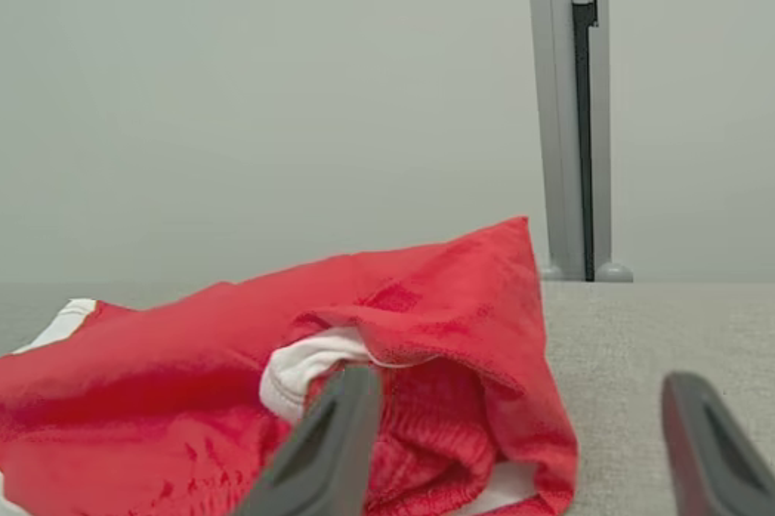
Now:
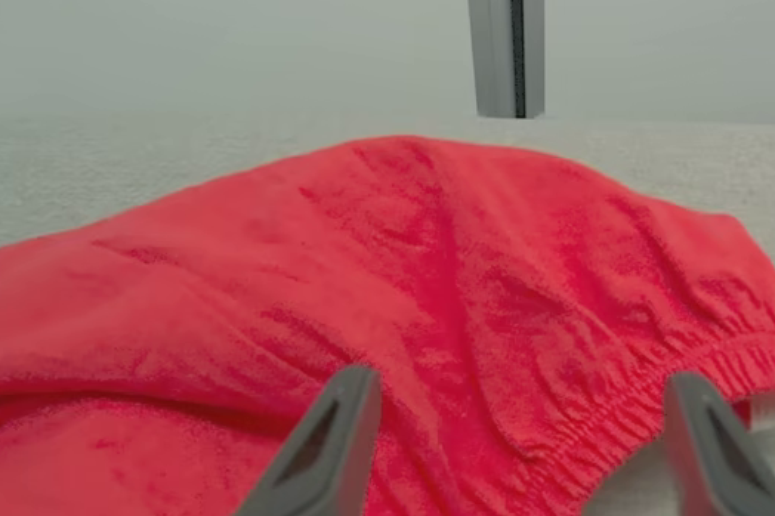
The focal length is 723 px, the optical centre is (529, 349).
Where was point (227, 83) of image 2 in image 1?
[328, 240]
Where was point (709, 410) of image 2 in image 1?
on the gripper
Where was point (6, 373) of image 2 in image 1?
out of view
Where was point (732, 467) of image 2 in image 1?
on the gripper
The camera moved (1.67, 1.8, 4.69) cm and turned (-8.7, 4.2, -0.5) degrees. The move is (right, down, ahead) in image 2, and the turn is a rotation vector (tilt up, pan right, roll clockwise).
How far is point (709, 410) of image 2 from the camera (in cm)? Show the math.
Same point in image 1: it moves with the camera, so can't triangulate
Depth by eye ≈ 9.6 cm
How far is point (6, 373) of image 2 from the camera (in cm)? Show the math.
Same point in image 1: out of view, so can't triangulate
Depth by eye ≈ 15.8 cm
